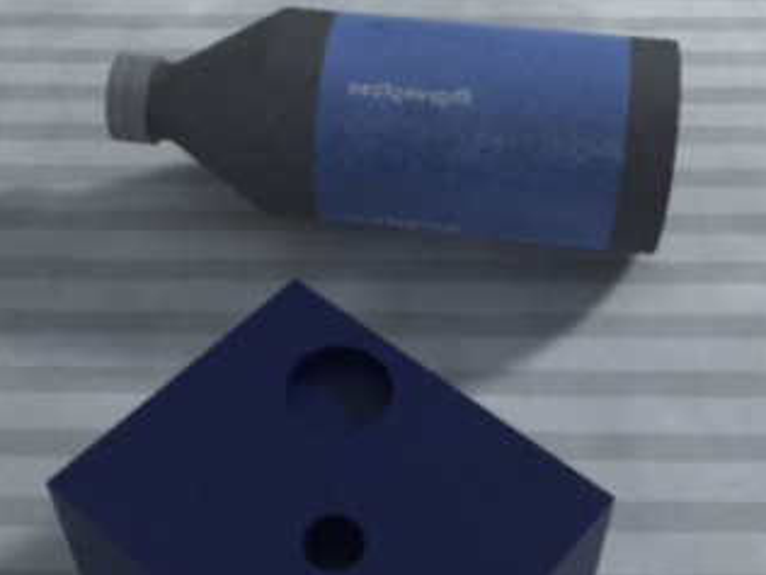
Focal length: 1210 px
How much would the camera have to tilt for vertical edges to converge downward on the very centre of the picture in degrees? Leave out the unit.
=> 41
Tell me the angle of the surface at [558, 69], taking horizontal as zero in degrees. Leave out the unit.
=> 11
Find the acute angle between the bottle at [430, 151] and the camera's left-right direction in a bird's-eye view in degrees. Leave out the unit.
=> 8
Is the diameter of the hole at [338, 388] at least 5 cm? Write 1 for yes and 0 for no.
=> 0
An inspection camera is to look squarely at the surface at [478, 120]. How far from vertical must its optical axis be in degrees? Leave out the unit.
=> 43
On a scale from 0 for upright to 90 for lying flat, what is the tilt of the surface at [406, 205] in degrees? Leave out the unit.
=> 6
